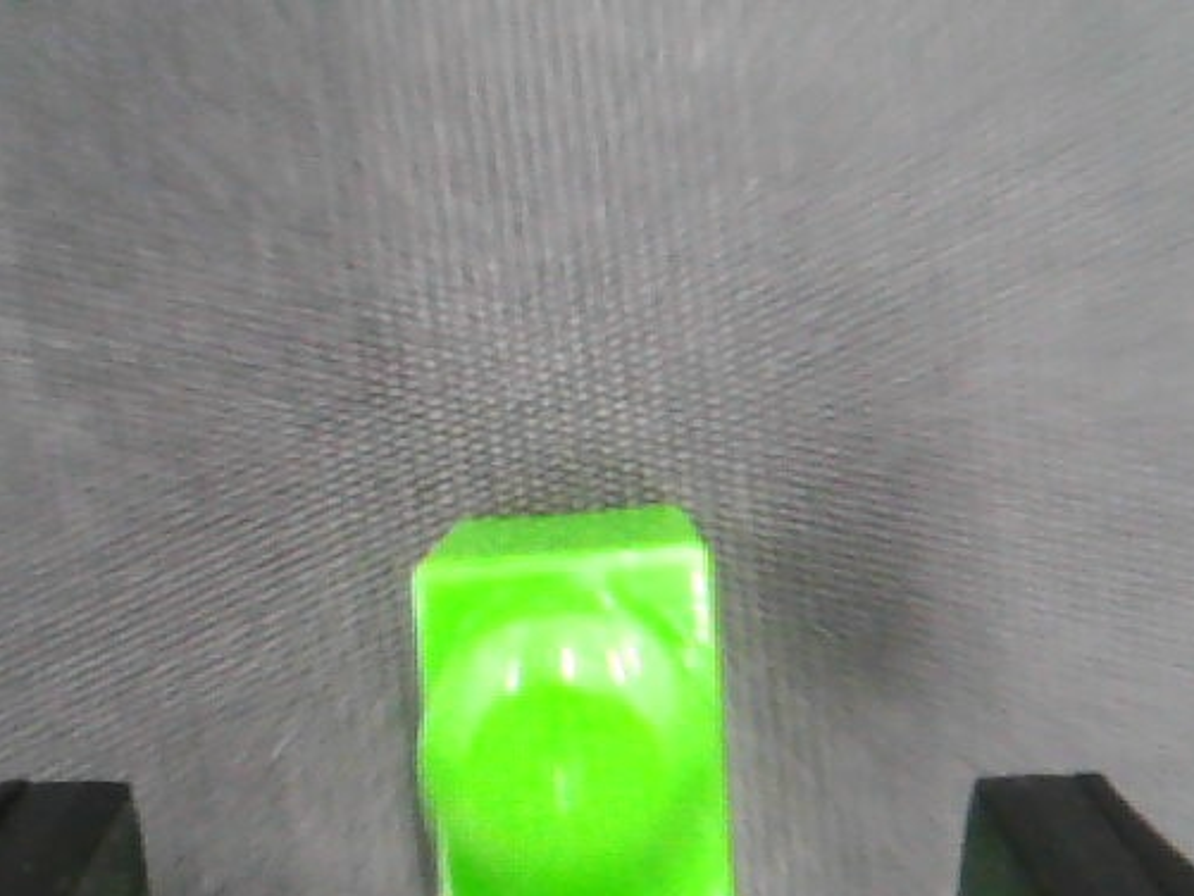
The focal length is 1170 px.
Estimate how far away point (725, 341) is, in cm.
14.4
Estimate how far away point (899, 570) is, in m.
0.146
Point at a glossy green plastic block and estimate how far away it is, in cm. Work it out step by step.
Location: (570, 649)
Edges: (436, 843), (728, 822)
Apparent size = sqrt((728 - 436)**2 + (843 - 822)**2) = 293 px
True size ~ 2.8 cm
Distance from the camera = focal length * true size / apparent size = 1170 * 2.8 / 293 = 11.2 cm
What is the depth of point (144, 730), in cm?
15.3
